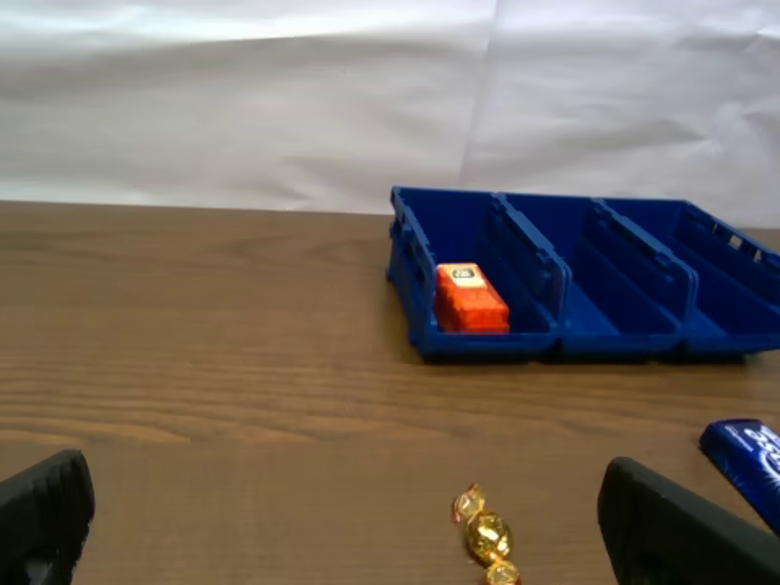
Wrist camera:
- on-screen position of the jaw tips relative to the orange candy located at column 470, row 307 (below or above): below
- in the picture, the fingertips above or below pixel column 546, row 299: below
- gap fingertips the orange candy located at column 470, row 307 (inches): 12
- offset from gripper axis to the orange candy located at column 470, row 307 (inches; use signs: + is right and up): [3, -4]
